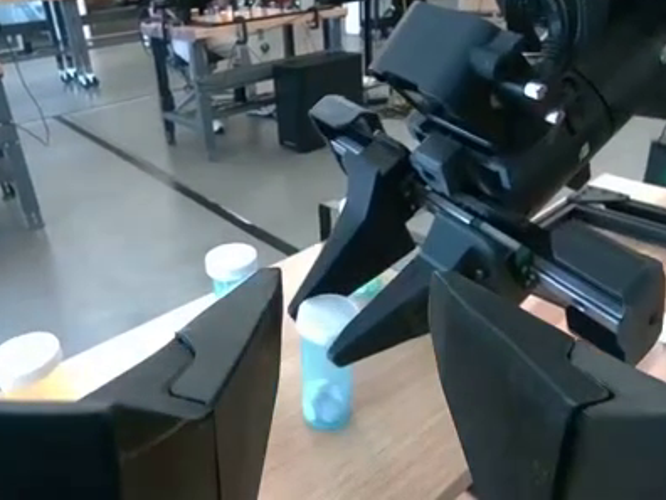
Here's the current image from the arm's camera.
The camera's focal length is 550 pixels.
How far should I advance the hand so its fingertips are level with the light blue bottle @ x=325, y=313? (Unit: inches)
Looks like 4.3 in.

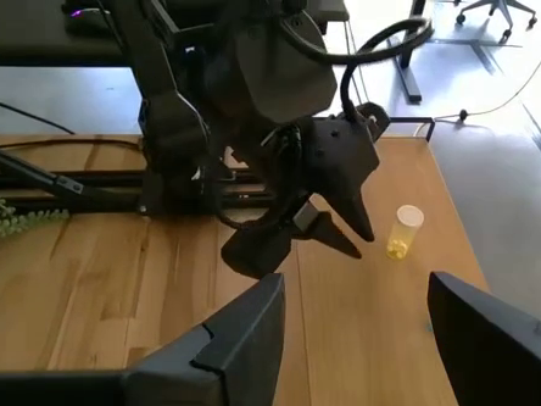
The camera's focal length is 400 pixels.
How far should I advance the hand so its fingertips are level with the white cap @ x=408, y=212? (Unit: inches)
Looks like 10.7 in.

